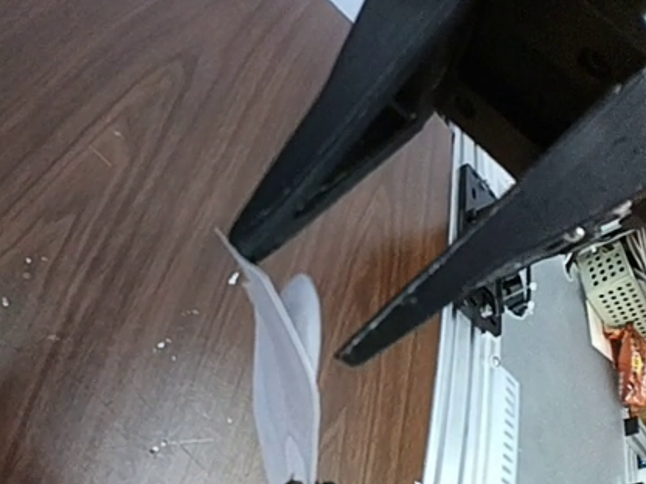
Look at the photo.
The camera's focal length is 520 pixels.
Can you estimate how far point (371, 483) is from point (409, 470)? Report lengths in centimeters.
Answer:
Approximately 3.9 cm
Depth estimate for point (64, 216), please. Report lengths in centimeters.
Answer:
Approximately 22.0 cm
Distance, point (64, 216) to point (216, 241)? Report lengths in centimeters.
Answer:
Approximately 8.7 cm
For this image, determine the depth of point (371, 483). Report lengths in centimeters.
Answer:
Approximately 29.3 cm
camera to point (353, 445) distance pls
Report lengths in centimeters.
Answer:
Approximately 29.5 cm
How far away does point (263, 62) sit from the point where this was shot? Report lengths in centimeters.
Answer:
Approximately 38.1 cm
